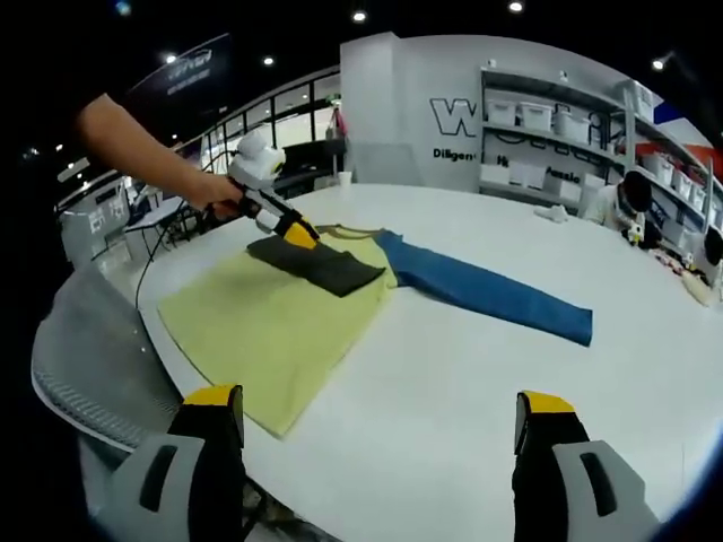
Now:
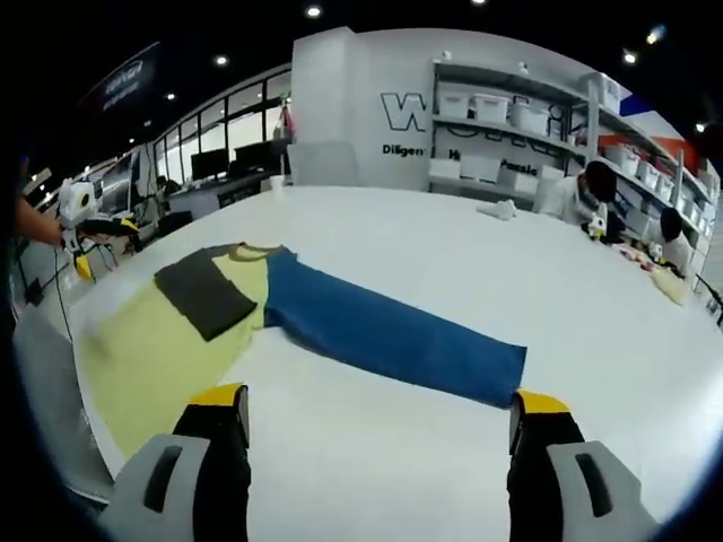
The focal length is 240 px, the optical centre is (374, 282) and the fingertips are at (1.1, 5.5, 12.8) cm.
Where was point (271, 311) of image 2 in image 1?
[404, 274]
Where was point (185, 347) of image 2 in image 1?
[316, 301]
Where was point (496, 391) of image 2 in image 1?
[578, 335]
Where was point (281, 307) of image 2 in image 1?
[414, 272]
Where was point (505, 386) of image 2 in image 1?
[583, 333]
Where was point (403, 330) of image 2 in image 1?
[509, 293]
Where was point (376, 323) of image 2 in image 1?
[489, 287]
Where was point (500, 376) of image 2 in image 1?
[578, 326]
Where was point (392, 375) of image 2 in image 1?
[511, 320]
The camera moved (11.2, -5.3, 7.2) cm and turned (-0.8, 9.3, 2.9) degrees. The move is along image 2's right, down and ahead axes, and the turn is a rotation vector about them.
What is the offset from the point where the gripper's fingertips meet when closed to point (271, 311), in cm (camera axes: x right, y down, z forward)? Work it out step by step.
In image 1: (404, 274)
Lens distortion: too large to triangulate
Depth ≈ 27.6 cm
Right of the camera ≈ -12.7 cm
Down from the camera ≈ 3.6 cm
Offset = (right, down, depth) - fingertips = (-12.7, 3.6, 27.6) - (1.1, 5.5, 12.8) = (-13.8, -1.9, 14.8) cm
Between the fingers? no
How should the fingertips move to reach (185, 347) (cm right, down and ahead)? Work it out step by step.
In image 1: (316, 301)
Lens distortion: too large to triangulate
Depth ≈ 22.2 cm
Right of the camera ≈ -23.6 cm
Down from the camera ≈ 8.1 cm
Offset = (right, down, depth) - fingertips = (-23.6, 8.1, 22.2) - (1.1, 5.5, 12.8) = (-24.7, 2.6, 9.4) cm
Between the fingers? no
